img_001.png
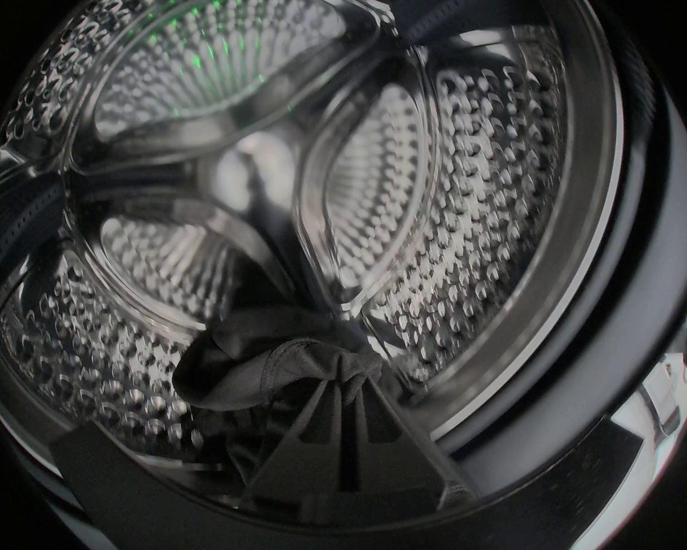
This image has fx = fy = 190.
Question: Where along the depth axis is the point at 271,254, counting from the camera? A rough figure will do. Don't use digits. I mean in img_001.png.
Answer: twenty centimetres

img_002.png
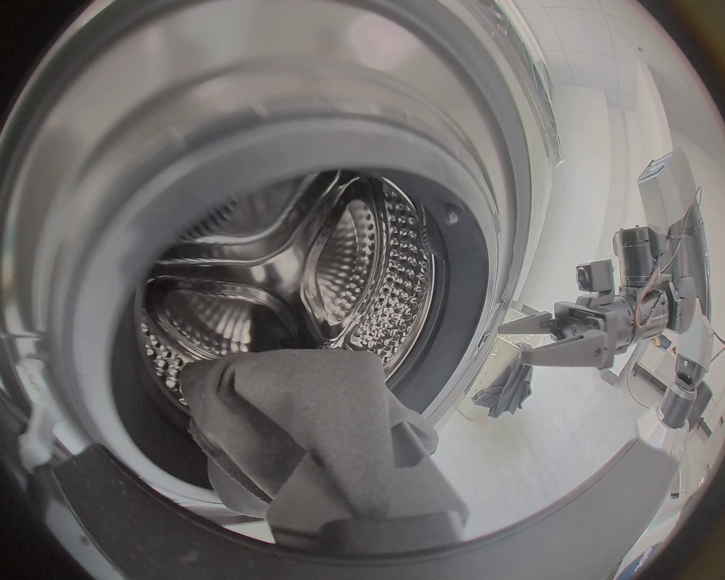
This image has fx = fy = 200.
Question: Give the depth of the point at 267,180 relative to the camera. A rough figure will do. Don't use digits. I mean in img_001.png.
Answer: sixteen centimetres

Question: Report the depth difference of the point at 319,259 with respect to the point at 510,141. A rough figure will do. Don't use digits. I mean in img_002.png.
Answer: twenty-eight centimetres

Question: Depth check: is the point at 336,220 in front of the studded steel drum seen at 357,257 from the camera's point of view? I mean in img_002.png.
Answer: yep

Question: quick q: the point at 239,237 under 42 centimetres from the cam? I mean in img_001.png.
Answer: yep

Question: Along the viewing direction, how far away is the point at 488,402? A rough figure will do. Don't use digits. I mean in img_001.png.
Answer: nine centimetres

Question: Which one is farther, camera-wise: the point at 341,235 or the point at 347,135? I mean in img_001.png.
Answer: the point at 341,235

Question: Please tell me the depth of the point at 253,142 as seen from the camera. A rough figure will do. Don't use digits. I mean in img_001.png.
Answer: thirteen centimetres

